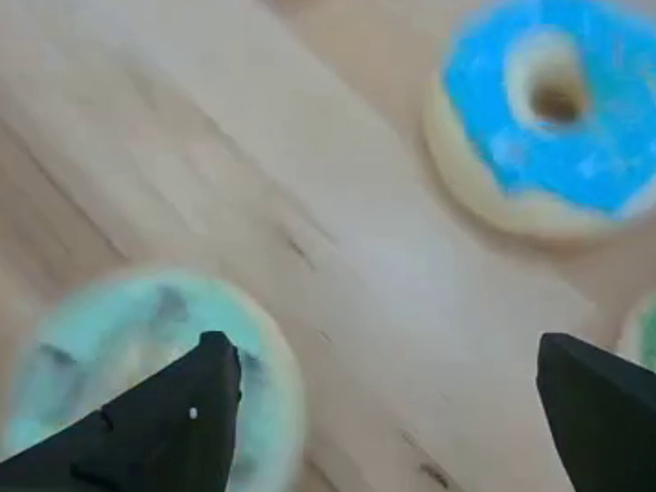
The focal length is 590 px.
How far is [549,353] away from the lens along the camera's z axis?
0.102 metres

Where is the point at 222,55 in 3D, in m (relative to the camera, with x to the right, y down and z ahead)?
(-0.039, -0.071, 0.222)

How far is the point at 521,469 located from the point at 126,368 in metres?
0.116

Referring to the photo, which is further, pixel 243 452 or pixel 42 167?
pixel 42 167

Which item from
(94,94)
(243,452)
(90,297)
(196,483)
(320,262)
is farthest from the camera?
(94,94)

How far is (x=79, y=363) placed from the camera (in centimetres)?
16.1

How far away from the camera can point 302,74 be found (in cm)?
21.7

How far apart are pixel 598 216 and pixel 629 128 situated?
0.088 feet

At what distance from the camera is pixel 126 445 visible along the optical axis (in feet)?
0.216

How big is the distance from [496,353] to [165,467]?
133mm

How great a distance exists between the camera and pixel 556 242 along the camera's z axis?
0.618 ft

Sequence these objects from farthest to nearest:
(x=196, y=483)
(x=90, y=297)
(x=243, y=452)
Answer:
1. (x=90, y=297)
2. (x=243, y=452)
3. (x=196, y=483)

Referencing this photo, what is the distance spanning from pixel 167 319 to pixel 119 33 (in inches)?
4.92

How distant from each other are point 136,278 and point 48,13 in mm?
129

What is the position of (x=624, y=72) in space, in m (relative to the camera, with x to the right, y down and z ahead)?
(0.089, -0.052, 0.177)

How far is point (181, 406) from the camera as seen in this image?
0.077 m

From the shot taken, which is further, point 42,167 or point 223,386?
point 42,167

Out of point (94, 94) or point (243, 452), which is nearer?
point (243, 452)

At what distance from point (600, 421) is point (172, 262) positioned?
0.481 feet

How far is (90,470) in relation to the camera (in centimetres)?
6.0

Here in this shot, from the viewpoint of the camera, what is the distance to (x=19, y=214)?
0.678 ft

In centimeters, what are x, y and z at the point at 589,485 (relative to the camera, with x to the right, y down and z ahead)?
(4.0, 3.6, 8.9)

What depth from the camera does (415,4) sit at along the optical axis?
22.3 cm
